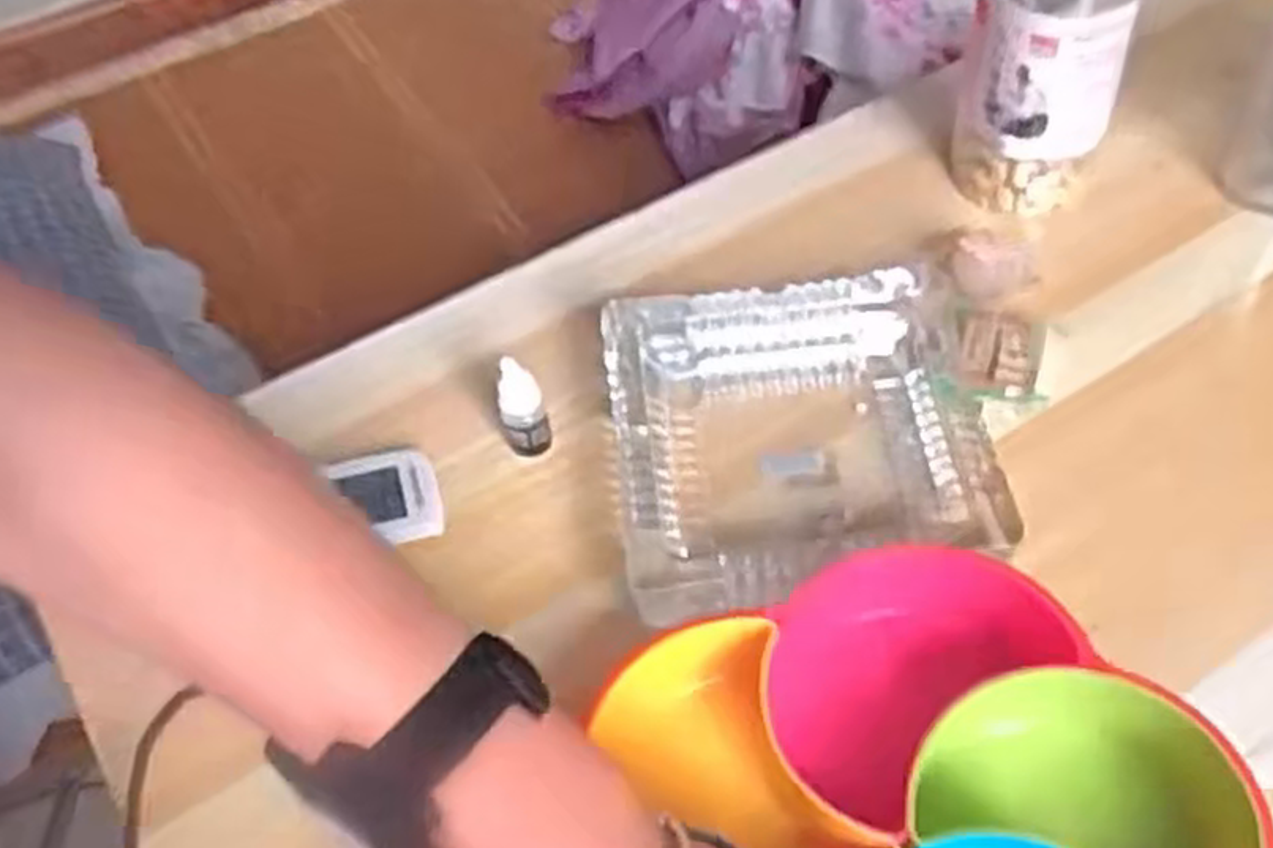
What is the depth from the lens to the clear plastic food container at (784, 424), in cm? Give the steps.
Opposite edges: (614, 483), (981, 403)
Physical size across the line of sight ~ 18.3 cm
Size in the image = sqrt((981 - 614)**2 + (483 - 403)**2) = 376 px
Focal length ~ 1150 px
Distance = focal length * physical size / size in the image = 1150 * 18.3 / 376 = 56.0 cm
